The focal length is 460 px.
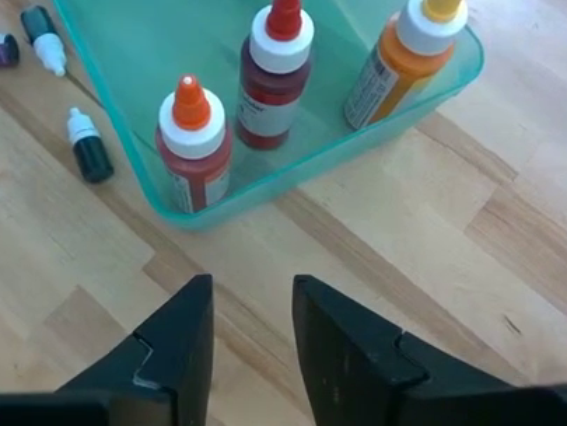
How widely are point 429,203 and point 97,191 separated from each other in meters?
0.202

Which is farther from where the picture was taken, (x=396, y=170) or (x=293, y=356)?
(x=396, y=170)

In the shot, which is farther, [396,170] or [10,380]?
[396,170]

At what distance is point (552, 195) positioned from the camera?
30.4cm

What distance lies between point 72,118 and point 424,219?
0.222 m

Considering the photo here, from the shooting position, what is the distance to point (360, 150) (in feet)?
0.920

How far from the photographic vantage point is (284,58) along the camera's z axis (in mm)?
200

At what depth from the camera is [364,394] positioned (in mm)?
73

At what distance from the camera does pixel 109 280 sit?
0.253 metres

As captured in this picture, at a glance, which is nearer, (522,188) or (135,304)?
(135,304)

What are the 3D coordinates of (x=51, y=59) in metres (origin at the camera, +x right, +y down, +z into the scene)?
(-0.146, -0.097, 0.271)

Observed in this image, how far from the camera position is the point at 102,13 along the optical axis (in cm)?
29.9

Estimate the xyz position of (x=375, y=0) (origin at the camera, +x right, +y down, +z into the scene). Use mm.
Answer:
(62, -146, 328)

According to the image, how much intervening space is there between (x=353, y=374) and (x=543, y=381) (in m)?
0.245

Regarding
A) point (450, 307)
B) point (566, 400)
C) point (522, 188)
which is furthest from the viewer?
point (522, 188)

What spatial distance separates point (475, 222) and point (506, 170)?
41 mm

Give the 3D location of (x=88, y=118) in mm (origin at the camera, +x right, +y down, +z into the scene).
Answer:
(-118, -58, 265)

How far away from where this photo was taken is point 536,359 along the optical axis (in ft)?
0.902

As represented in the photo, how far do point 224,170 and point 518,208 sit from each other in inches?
7.49

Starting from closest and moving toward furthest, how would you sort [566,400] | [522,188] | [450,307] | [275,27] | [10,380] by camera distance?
1. [566,400]
2. [275,27]
3. [10,380]
4. [450,307]
5. [522,188]

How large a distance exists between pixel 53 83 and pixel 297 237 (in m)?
0.186

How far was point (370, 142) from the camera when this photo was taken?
0.269m

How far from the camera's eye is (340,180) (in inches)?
11.39
